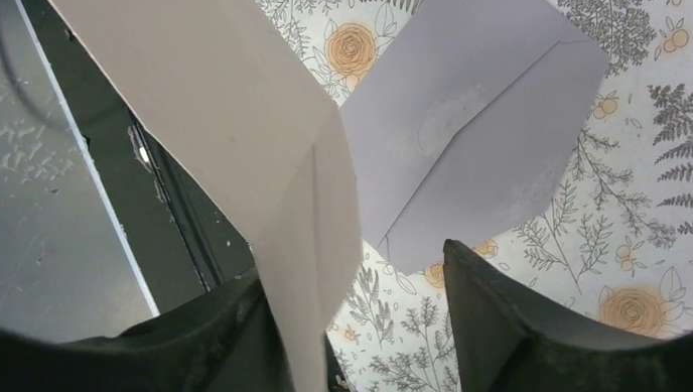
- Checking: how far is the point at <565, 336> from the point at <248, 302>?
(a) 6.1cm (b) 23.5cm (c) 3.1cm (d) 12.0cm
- a
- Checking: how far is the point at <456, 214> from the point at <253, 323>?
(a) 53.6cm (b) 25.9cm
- b
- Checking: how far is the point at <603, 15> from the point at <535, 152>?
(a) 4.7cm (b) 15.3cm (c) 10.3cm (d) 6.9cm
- c
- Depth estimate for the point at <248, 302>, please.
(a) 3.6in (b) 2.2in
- a
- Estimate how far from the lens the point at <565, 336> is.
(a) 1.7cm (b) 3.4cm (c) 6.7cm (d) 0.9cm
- c
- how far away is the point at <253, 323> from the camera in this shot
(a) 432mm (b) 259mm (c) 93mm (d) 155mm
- c
